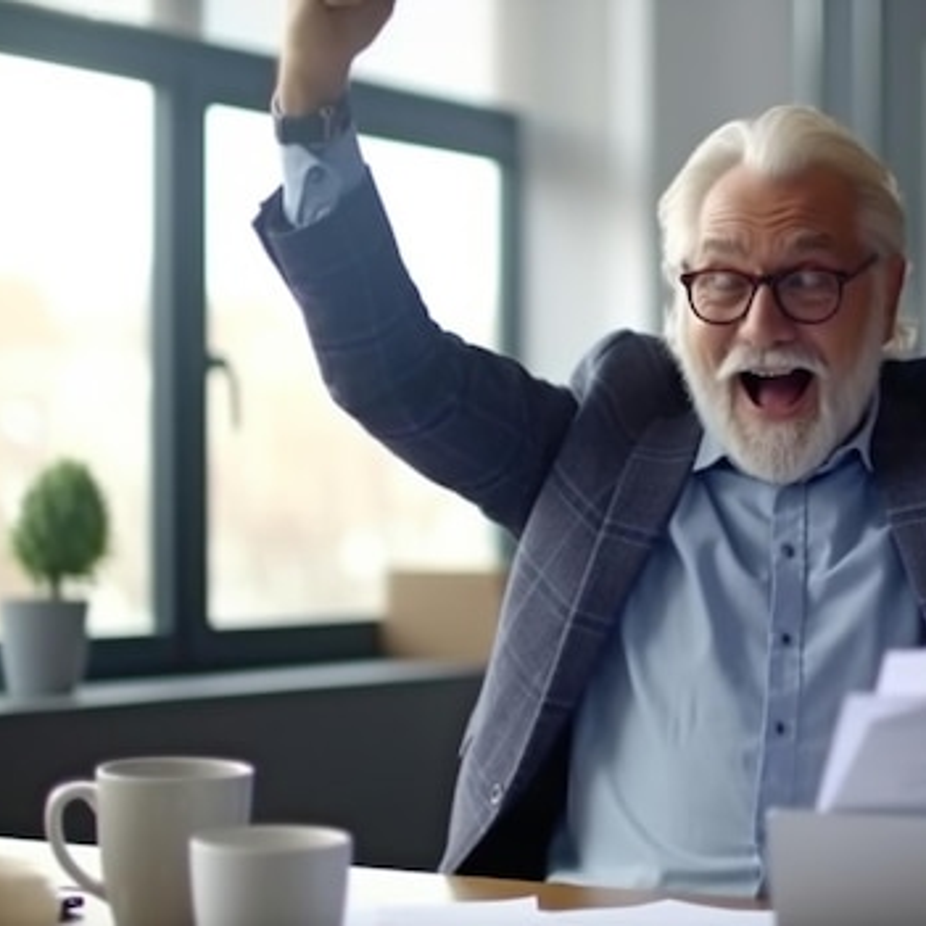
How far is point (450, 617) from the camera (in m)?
4.258
